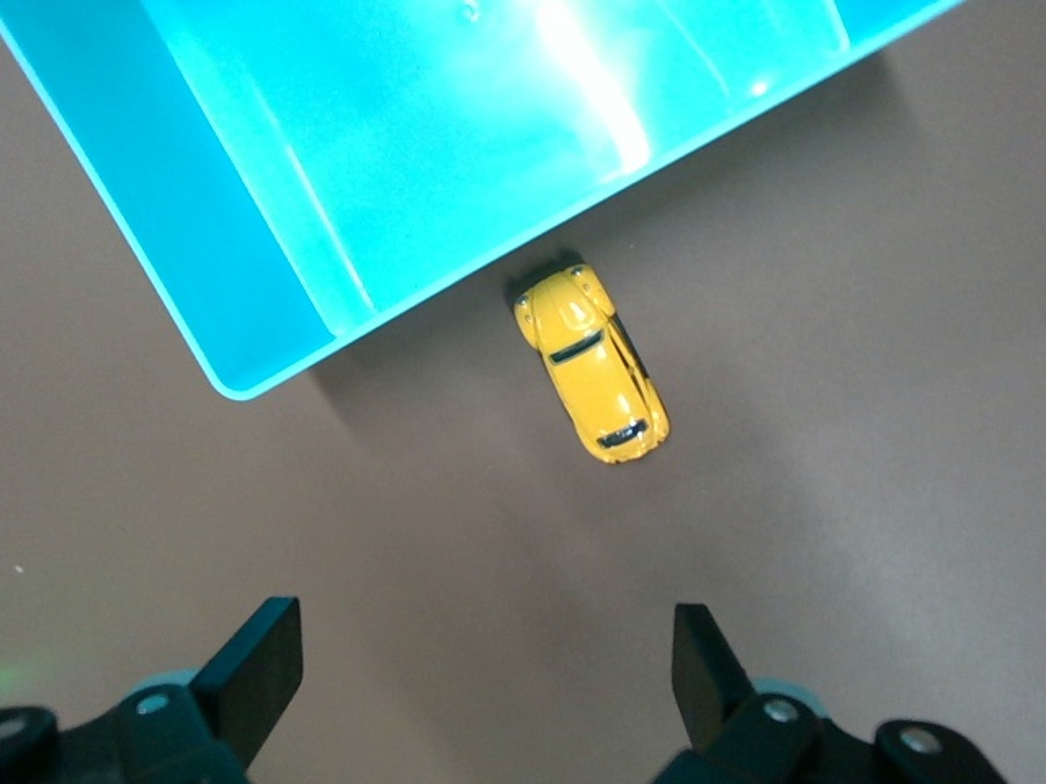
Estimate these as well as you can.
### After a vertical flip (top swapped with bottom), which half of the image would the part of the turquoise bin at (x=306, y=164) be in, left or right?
left

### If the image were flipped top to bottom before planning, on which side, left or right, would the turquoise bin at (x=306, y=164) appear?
left

